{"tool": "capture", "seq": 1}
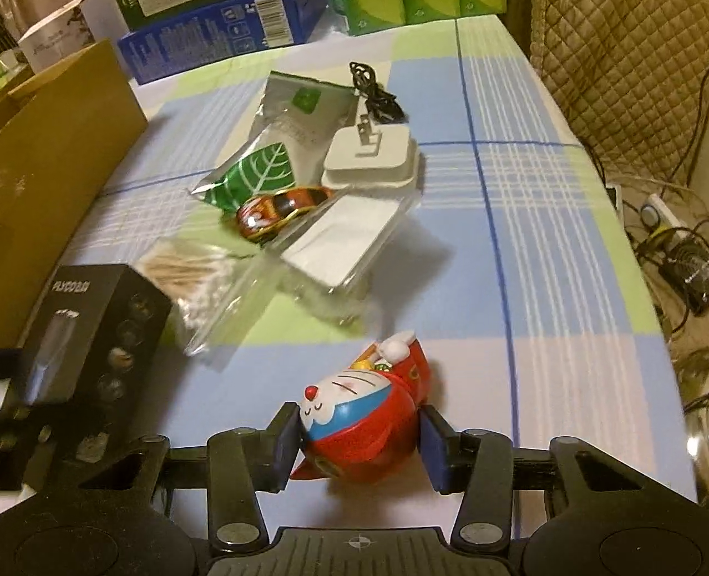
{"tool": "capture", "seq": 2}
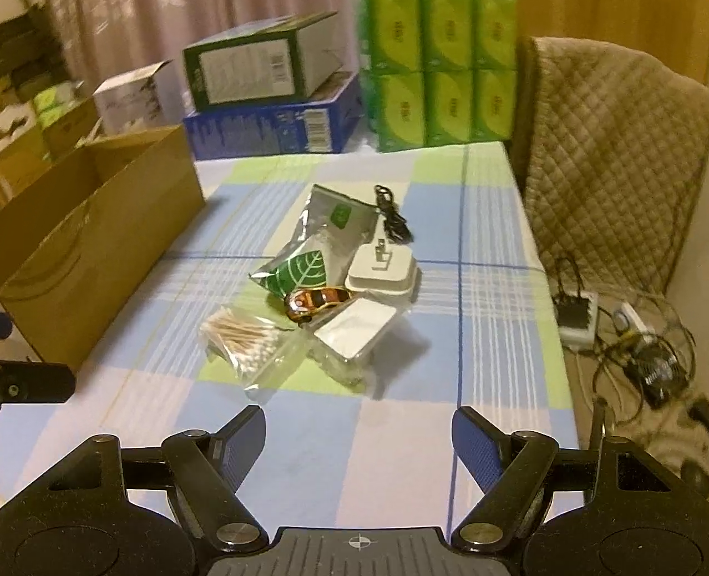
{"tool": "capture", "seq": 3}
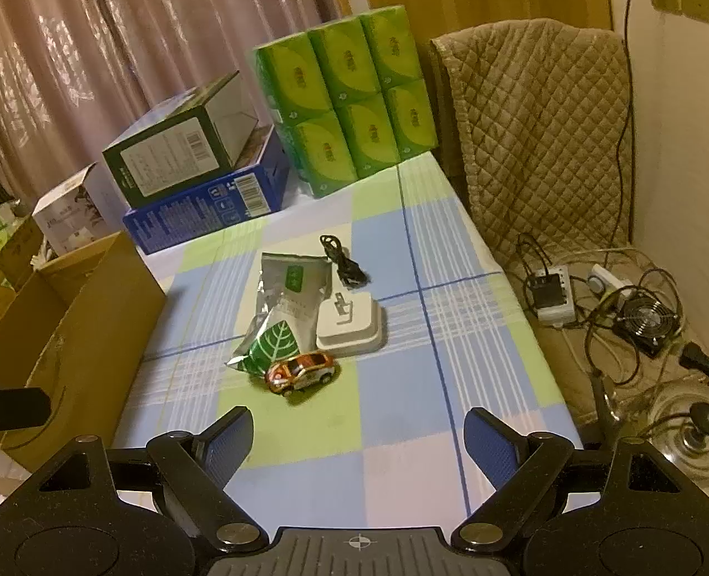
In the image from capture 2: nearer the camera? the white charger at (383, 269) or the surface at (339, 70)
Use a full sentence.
Of the two, the white charger at (383, 269) and the surface at (339, 70), the one nearest the camera is the white charger at (383, 269).
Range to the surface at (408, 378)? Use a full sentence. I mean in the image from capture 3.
From where the picture was taken, the surface at (408, 378) is about 0.364 m away.
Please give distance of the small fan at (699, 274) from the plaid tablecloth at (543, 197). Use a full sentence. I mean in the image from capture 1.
The vector from the small fan at (699, 274) to the plaid tablecloth at (543, 197) has a length of 0.500 m.
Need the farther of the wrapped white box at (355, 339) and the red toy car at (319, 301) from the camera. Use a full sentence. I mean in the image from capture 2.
Measured from the camera, the farther of the wrapped white box at (355, 339) and the red toy car at (319, 301) is the red toy car.
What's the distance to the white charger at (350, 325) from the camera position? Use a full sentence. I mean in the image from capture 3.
The white charger at (350, 325) appears at a camera distance of 0.395 m.
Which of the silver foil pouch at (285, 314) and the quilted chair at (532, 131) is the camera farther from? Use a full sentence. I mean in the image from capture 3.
Between the silver foil pouch at (285, 314) and the quilted chair at (532, 131), the more distant from the lens is the quilted chair.
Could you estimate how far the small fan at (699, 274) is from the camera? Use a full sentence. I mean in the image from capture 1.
The camera sees the small fan at (699, 274) at a depth of 0.506 m.
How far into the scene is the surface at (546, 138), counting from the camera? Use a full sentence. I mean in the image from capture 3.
From the lens, the surface at (546, 138) is about 0.724 m away.
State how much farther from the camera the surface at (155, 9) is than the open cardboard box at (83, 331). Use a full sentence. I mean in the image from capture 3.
The distance from the camera to the surface at (155, 9) exceeds that to the open cardboard box at (83, 331) by 0.806 m.
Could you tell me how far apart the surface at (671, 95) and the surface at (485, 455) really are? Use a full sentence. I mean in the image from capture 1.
The straight-line distance between the surface at (671, 95) and the surface at (485, 455) is 0.821 m.
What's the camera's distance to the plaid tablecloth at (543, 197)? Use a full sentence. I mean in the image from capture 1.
Seen from the camera, the plaid tablecloth at (543, 197) lies at a depth of 0.258 m.
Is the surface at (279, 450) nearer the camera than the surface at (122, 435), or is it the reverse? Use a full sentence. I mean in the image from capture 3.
When the surface at (279, 450) and the surface at (122, 435) are compared by distance to the camera, the closer is the surface at (279, 450).
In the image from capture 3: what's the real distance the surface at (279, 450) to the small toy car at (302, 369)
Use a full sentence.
Measured in 3D, the distance from the surface at (279, 450) to the small toy car at (302, 369) is 0.075 m.
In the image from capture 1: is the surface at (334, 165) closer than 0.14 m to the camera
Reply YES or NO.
NO
